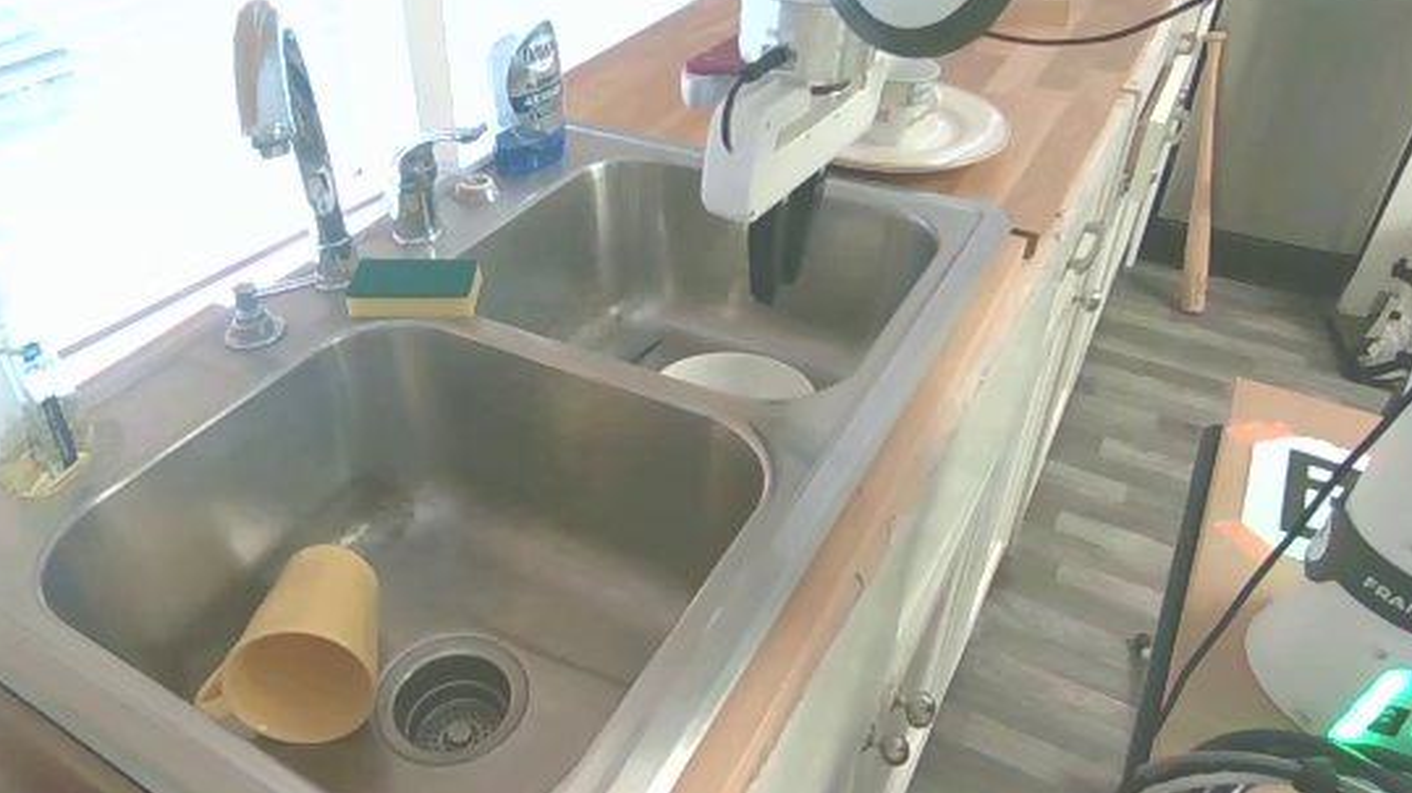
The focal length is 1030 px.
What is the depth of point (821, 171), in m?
0.738
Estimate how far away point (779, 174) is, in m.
0.660
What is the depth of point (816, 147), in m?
0.696
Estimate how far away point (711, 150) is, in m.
0.634
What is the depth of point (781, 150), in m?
0.652
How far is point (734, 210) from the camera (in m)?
0.641
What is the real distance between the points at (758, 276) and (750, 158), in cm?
13.9
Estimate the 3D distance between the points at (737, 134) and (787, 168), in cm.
6.2
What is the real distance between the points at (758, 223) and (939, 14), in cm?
23.1
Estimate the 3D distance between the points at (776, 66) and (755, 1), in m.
0.043
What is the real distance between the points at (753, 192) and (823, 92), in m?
0.086
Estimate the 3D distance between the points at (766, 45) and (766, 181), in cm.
8.4
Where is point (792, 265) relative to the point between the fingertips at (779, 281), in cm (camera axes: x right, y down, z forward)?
1.1, -1.2, 0.8
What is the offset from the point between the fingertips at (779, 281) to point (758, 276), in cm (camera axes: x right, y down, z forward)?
-2.0, -0.2, -2.8
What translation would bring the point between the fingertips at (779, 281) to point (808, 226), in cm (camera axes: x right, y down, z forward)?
1.8, -3.9, -1.6
